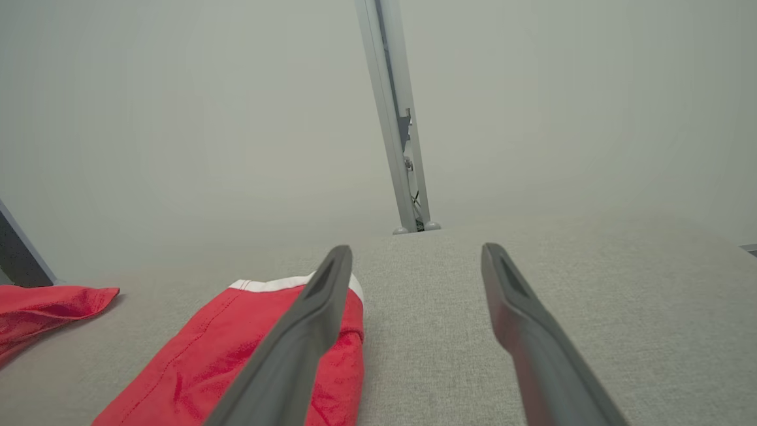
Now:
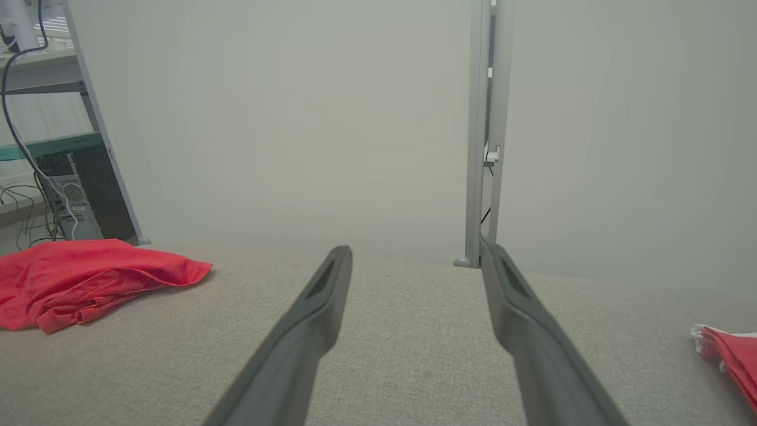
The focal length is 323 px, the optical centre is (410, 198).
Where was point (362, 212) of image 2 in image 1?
[288, 202]
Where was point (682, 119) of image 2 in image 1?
[570, 52]
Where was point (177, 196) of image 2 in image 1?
[82, 228]
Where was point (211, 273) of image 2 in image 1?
[119, 297]
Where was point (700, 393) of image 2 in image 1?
[596, 294]
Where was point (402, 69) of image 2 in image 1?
[294, 45]
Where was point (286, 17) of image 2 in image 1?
[153, 7]
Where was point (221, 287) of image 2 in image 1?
[129, 309]
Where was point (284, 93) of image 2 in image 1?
[171, 91]
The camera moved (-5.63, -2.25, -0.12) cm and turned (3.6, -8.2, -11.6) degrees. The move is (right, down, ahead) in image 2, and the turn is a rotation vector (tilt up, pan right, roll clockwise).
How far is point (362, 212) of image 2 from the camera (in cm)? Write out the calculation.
Match in image 1: (288, 202)
Lens distortion: small
Corrected for the turn = (288, 202) rotated by (-3.6, 8.2, 11.6) degrees = (338, 203)
Shift in x = 338 - 362 = -24 px
Pixels from centre = 338 - 410 = -72 px
Depth = (focal length * move right - pixels from centre * move ahead) / shift = (323 * (-5.63) - (-72) * (-0.12)) / (-24) = (-1818.49 - 8.64) / (-24) = -1827.13 / (-24) = 76.1 cm
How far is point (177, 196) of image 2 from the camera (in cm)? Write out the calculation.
Match in image 1: (82, 228)
Lens distortion: too large to triangulate
Depth by eye: about 86.4 cm
